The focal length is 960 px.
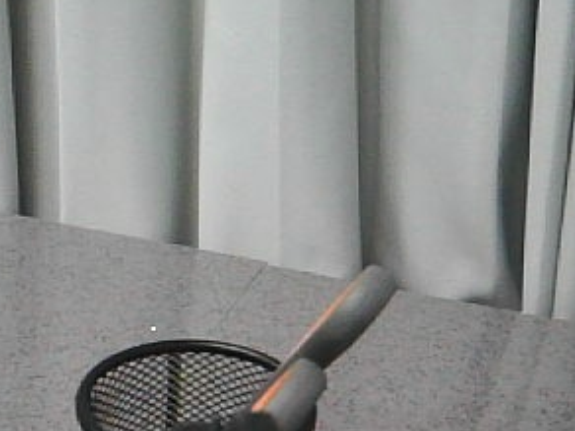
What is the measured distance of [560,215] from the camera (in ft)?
2.228

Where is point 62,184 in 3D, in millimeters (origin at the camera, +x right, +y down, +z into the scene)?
(-178, -25, 752)

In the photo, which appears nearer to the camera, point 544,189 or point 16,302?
point 16,302

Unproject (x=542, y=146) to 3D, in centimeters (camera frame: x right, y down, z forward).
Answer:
(17.2, -4.6, 66.7)

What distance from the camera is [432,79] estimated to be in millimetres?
689

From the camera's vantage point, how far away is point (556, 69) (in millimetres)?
648

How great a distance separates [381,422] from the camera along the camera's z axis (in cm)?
53.1

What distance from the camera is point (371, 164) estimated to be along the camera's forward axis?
0.719 metres

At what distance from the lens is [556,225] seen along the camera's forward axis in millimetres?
681

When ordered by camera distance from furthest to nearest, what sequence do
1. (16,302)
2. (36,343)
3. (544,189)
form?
(544,189) → (16,302) → (36,343)

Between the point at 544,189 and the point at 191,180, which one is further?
the point at 191,180

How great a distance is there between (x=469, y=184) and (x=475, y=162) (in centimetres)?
1.7

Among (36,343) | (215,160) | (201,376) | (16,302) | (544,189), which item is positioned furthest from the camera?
(215,160)

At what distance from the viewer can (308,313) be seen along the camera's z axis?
0.647 m

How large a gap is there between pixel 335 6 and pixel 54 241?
272 millimetres

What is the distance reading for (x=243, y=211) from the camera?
717 mm

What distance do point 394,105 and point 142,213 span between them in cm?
20.9

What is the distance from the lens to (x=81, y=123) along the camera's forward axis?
0.725 m

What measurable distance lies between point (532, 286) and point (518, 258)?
27 mm

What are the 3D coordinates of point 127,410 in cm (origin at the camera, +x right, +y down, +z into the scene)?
(-6.2, 7.5, 36.8)

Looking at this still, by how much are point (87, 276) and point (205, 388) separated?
30.2 cm

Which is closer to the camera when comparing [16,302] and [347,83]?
[16,302]

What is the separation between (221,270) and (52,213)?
6.67 inches
